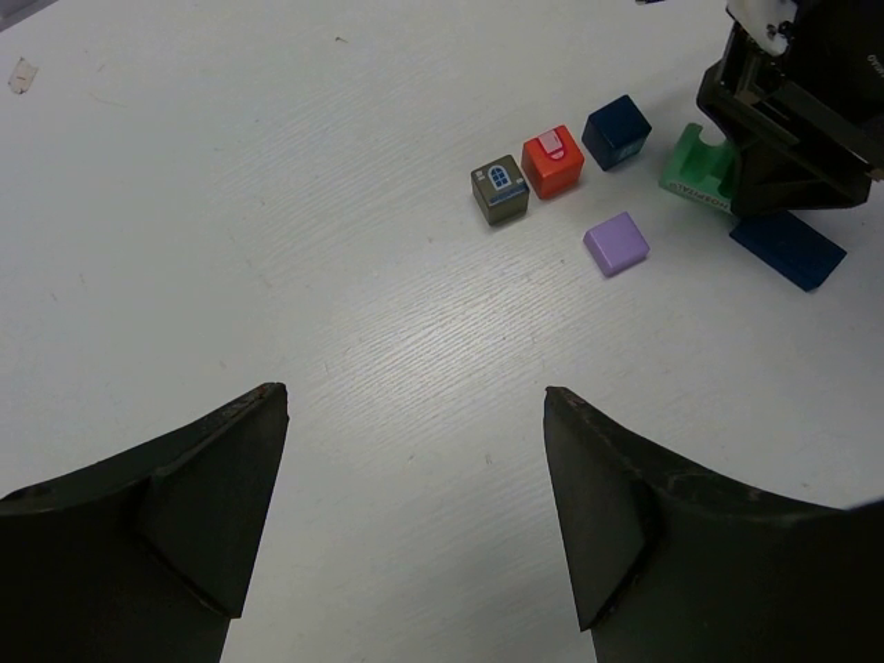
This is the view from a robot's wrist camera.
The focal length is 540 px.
In the gripper's forward direction, the gap from the tips to the purple block @ (618, 245) measures 182 mm.
Seen from the wrist camera, the purple block @ (618, 245) is offset from the fingertips by 122 mm to the right.
The side of the gripper that the dark blue block @ (618, 131) is on is the right.
The left-right offset of the red block @ (553, 162) with respect to the end effector is 81 mm to the right.
